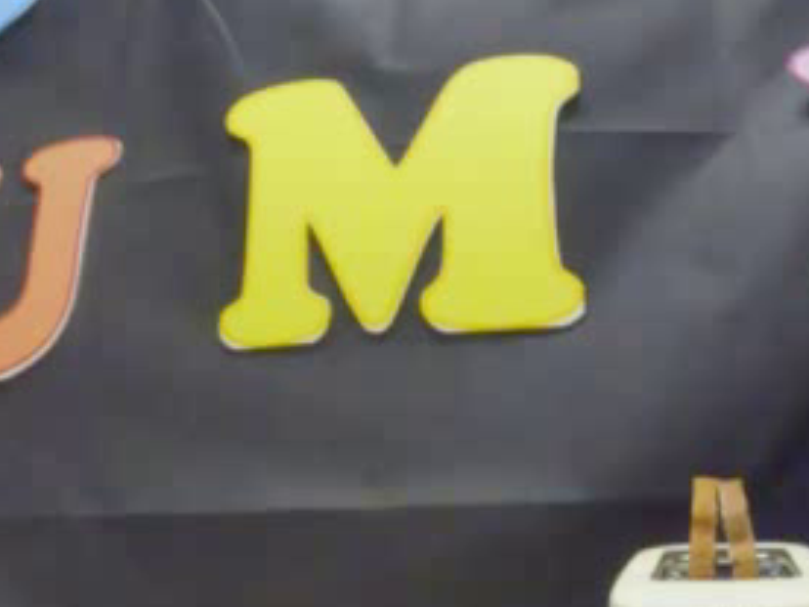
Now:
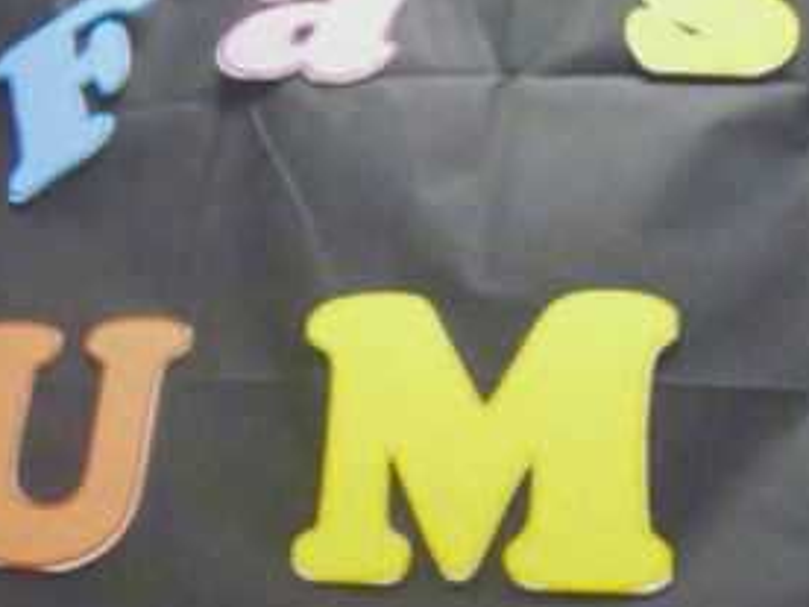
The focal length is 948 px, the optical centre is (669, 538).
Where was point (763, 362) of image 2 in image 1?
[666, 109]
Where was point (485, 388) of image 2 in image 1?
[395, 151]
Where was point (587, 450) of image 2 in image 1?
[496, 196]
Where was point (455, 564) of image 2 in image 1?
[374, 315]
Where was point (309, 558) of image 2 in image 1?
[235, 327]
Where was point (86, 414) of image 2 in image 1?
[24, 233]
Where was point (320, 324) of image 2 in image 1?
[239, 115]
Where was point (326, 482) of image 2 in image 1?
[249, 255]
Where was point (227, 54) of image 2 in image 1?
out of view
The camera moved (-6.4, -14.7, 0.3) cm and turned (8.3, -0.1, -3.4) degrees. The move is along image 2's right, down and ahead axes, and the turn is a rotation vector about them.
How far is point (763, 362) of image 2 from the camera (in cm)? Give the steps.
Match in image 1: (666, 109)
Lens distortion: too large to triangulate
Estimated depth: about 83.2 cm
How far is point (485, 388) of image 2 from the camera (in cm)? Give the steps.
Match in image 1: (395, 151)
Lens distortion: too large to triangulate
Estimated depth: about 82.7 cm
